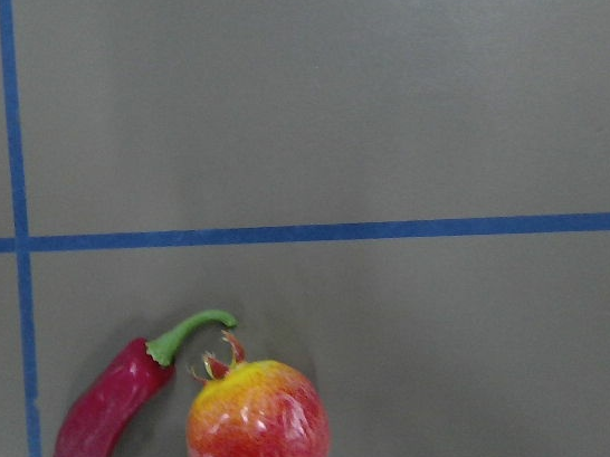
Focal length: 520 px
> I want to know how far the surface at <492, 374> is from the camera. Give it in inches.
Approximately 11.8in
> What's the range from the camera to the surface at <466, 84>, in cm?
Approximately 29.4cm
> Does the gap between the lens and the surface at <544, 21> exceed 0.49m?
No
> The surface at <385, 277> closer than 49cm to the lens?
Yes
